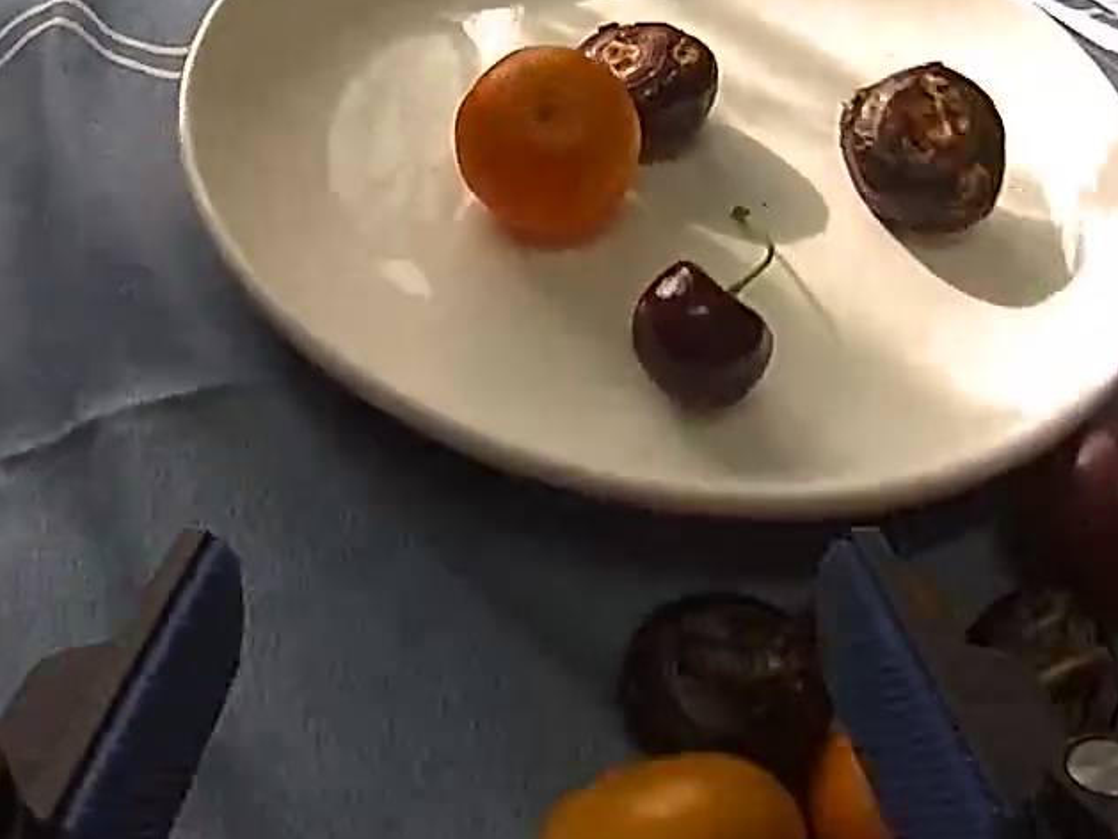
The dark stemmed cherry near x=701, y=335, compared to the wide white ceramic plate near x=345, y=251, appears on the right side in the image.
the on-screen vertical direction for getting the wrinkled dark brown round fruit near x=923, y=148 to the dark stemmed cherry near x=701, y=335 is down
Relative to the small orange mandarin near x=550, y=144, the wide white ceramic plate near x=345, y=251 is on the left in the image.
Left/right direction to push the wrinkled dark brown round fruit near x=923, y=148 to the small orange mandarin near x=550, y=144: left.
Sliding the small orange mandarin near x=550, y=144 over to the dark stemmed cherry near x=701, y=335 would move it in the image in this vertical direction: down.
